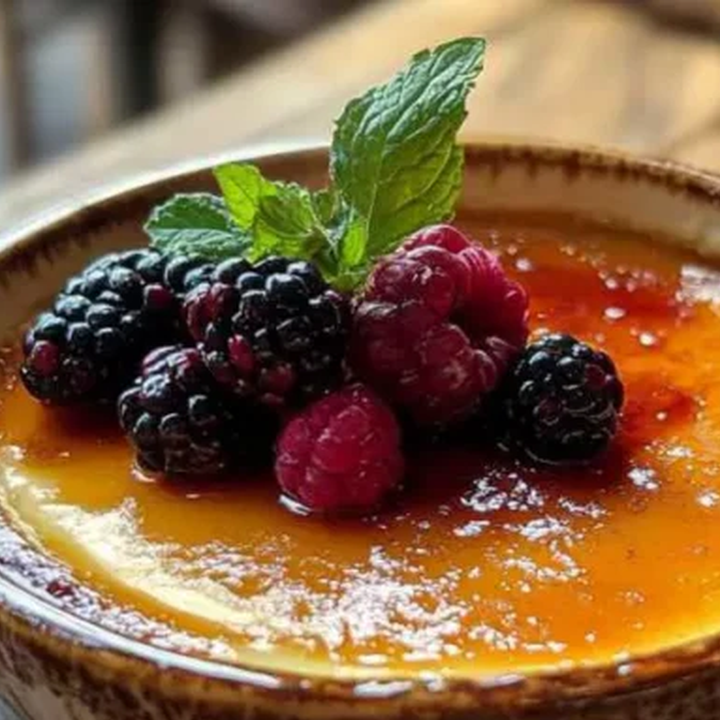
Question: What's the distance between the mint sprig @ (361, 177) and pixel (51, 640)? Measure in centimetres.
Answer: 8.7 cm

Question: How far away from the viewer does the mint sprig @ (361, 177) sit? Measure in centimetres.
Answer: 33.5 cm

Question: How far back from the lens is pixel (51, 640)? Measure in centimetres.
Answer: 27.9 cm

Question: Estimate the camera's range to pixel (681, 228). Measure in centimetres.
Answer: 38.9 cm

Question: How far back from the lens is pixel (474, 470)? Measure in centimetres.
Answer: 33.4 cm

